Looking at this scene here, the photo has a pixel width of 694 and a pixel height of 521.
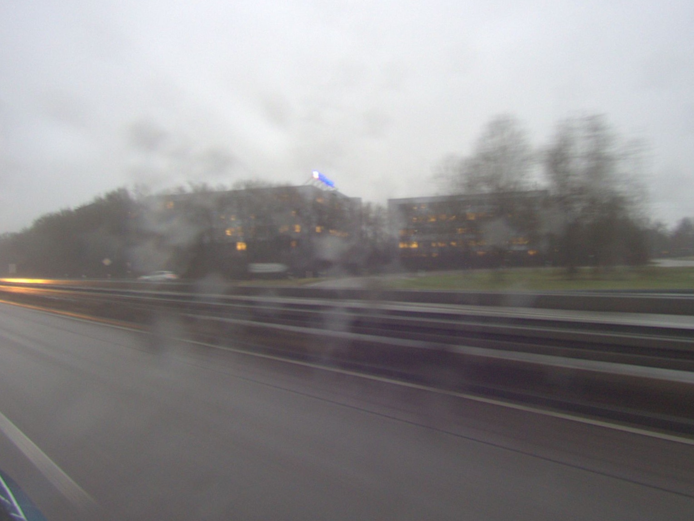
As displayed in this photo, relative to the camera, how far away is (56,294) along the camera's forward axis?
19.5 meters

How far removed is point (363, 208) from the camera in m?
78.4

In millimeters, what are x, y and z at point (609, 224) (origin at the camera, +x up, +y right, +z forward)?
(2837, 21341, 36054)

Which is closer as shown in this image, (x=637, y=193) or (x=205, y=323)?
(x=205, y=323)

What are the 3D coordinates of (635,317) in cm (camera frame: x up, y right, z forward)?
(-63, 332, 508)

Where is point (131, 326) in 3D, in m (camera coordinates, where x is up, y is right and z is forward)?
(-1.78, -6.01, 12.82)

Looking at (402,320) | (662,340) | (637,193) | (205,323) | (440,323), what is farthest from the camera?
(637,193)

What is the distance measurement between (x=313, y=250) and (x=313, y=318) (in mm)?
59167

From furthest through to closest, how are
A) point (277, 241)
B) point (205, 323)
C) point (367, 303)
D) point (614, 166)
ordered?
point (277, 241), point (614, 166), point (205, 323), point (367, 303)

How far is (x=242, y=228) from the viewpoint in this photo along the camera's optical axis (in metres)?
75.3

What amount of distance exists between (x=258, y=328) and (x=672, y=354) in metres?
8.86

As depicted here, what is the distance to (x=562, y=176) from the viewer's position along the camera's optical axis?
112 feet

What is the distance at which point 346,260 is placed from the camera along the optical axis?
7043 centimetres

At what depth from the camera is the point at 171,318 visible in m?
14.2

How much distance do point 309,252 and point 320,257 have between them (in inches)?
78.9

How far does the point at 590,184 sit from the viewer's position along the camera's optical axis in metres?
33.2

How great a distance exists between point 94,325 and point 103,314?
2.49 m

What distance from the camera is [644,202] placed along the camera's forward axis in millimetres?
33363

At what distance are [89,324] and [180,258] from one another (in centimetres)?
5591

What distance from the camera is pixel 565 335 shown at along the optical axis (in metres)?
5.27

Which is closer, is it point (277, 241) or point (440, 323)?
point (440, 323)

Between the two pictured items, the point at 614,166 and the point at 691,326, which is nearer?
the point at 691,326

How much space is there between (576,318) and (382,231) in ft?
224
